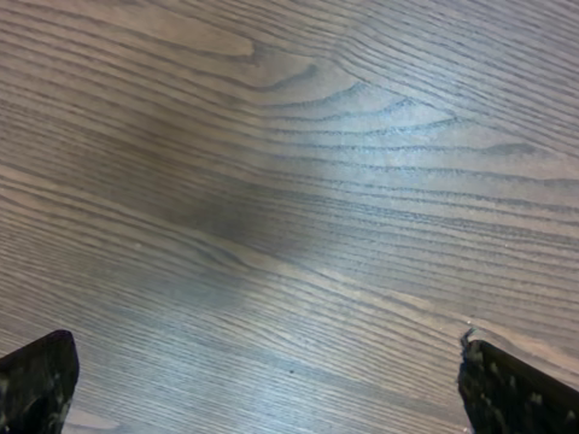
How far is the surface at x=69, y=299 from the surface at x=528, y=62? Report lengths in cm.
33.6
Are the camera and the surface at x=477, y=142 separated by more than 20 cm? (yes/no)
yes
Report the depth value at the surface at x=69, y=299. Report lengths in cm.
26.5
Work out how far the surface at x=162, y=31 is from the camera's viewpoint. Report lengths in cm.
23.2
